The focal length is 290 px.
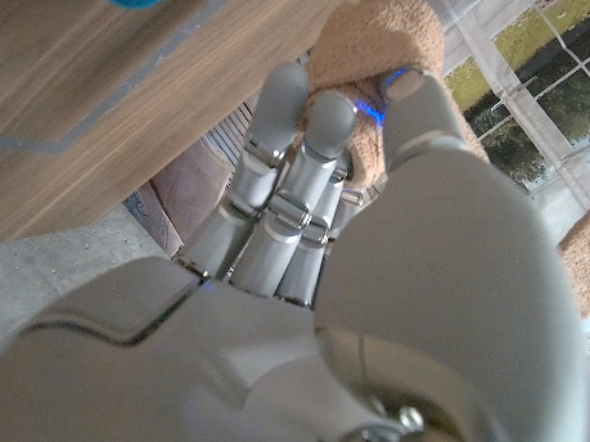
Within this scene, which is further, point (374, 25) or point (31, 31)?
point (31, 31)

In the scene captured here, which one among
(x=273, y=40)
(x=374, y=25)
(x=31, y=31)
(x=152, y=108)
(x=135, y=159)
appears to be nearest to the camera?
(x=374, y=25)

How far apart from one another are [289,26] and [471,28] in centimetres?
33.5

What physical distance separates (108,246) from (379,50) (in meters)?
0.700

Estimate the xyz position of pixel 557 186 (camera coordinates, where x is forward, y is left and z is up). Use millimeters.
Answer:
(484, -460, 55)

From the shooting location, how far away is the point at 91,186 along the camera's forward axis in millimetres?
487

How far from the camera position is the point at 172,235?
2.094 ft

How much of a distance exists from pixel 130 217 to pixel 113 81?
0.409 meters

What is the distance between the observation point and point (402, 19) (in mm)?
110

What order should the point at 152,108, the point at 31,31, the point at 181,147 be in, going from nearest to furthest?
the point at 31,31 → the point at 152,108 → the point at 181,147

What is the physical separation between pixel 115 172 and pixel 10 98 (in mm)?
241

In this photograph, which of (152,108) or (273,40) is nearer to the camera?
(152,108)

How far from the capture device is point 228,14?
336 millimetres

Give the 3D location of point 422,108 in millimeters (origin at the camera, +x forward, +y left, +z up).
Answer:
(81, -36, 29)

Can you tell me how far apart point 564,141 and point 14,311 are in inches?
35.70

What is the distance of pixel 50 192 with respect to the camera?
1.392 ft

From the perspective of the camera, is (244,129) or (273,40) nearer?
(273,40)

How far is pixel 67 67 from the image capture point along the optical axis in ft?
0.880

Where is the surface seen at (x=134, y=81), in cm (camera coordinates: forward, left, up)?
(33.6, 17.9, 14.4)

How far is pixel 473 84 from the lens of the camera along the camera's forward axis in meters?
0.523

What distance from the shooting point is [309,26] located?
47.3 cm

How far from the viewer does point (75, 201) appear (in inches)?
19.42

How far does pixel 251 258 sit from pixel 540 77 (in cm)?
63.7
